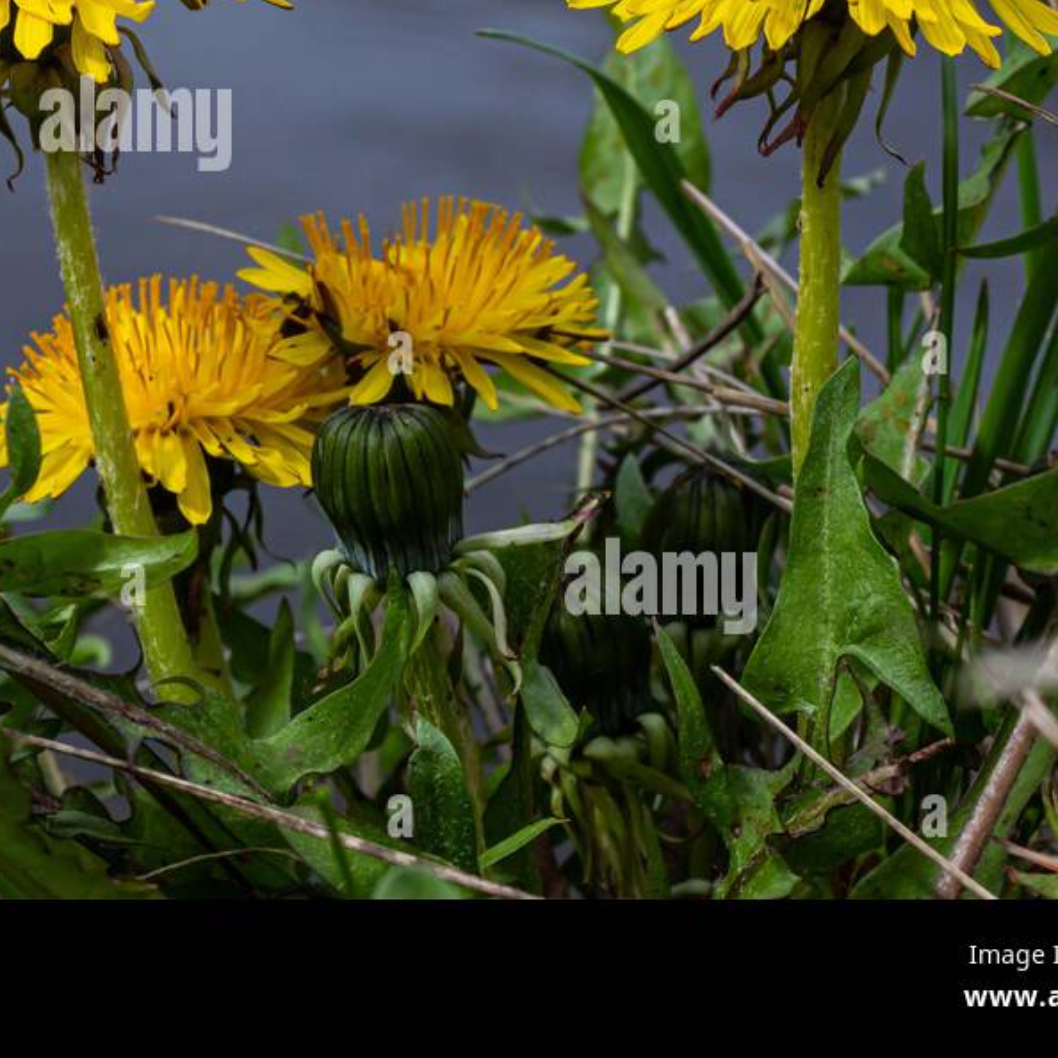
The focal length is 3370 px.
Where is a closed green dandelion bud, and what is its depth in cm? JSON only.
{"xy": [390, 487], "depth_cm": 28.2}
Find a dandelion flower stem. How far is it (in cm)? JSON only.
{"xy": [113, 412], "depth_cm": 28.7}
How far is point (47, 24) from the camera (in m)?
0.277
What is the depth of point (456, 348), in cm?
30.1
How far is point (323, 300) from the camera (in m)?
0.300
